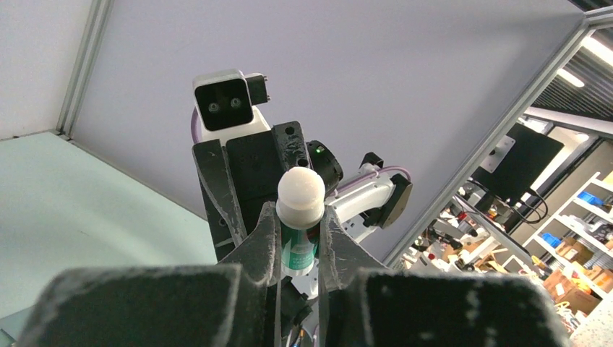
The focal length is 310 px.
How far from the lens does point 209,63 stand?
0.83 m

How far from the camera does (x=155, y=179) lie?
959mm

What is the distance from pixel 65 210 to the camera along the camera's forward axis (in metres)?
0.67

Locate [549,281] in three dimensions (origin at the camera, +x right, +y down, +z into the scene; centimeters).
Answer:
(289.0, 129.5, 370.0)

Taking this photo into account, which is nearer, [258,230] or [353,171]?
[258,230]

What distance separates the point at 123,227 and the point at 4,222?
198 millimetres

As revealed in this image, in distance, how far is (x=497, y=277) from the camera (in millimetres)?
34

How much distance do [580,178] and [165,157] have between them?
5.11m

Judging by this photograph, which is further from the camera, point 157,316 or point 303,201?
point 303,201

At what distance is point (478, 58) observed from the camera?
29.67 inches

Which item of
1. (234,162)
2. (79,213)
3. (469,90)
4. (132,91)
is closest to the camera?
(234,162)

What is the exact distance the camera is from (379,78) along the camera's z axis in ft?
2.60

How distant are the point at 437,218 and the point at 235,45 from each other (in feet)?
2.58

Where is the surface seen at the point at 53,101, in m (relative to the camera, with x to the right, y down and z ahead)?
(-0.705, -0.200, 0.848)

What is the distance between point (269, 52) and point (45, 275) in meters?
0.66

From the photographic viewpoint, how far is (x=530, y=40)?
0.73m

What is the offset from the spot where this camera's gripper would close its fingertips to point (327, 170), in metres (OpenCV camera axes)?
(0.022, -0.023, 0.184)

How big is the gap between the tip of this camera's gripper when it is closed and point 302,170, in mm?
33

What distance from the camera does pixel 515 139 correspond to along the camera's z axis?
2.901ft

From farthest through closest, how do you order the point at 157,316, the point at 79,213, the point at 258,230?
1. the point at 79,213
2. the point at 258,230
3. the point at 157,316

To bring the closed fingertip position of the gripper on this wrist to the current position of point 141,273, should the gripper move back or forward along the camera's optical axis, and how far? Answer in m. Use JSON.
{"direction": "back", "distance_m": 0.115}

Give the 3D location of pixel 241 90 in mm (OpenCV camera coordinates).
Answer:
(-56, -70, 257)

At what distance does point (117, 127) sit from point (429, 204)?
941 millimetres

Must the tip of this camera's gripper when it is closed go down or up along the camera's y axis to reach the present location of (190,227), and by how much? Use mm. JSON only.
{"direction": "down", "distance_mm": 125}

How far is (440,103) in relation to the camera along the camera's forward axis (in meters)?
0.80

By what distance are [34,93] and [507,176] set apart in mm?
1294

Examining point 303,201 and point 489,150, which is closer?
point 303,201
